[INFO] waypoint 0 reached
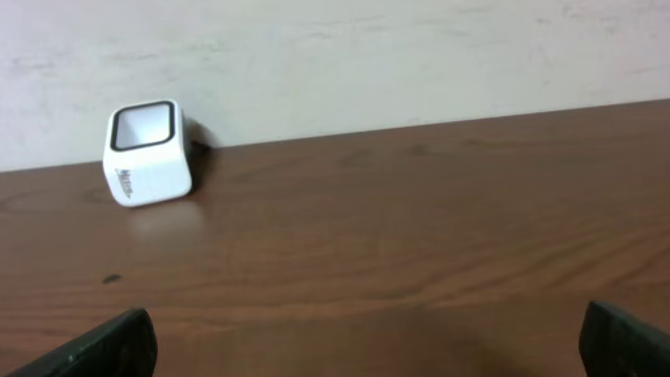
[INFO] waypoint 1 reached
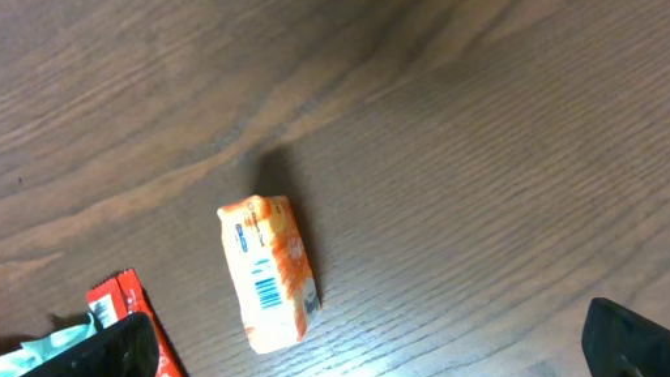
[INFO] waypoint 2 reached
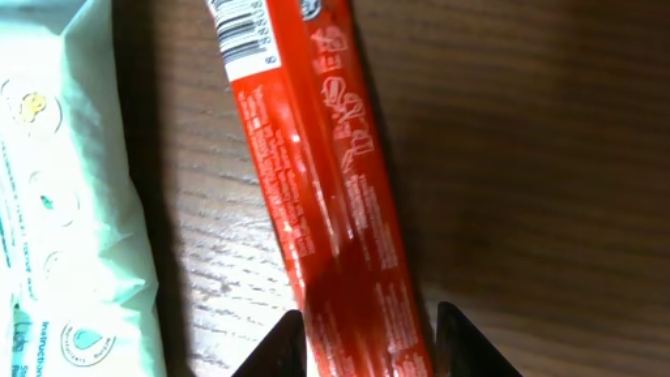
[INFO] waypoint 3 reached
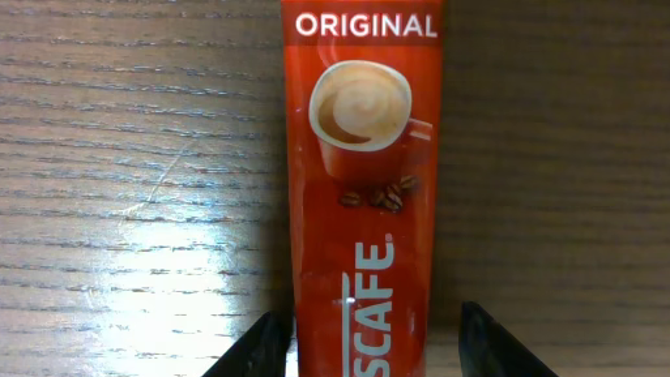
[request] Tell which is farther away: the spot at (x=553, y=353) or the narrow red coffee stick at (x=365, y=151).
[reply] spot at (x=553, y=353)
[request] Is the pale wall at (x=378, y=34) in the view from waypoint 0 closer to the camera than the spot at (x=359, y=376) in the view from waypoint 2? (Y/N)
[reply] N.
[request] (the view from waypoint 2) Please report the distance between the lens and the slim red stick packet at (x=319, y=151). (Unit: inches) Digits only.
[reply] 3.8
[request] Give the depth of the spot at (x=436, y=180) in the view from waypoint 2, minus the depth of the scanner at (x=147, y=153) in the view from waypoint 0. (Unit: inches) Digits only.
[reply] -14.9
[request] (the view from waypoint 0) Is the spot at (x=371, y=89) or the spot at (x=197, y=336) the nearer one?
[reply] spot at (x=197, y=336)
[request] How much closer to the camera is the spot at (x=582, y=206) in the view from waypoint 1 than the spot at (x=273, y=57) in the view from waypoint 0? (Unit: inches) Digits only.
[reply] 12.9
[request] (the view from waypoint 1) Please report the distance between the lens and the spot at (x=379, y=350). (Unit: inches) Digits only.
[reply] 9.8
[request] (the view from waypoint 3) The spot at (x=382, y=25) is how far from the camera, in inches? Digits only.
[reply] 2.8
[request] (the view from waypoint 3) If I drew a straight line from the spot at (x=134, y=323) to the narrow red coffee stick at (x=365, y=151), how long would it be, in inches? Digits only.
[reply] 2.6
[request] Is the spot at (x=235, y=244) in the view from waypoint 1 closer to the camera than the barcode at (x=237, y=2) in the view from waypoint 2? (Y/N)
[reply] N.
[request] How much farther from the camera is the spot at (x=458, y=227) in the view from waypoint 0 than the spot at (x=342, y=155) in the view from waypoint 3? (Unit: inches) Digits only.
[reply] 12.8
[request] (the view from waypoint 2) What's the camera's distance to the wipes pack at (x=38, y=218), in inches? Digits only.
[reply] 3.8
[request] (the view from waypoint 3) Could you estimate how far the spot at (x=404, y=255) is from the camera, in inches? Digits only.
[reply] 3.1
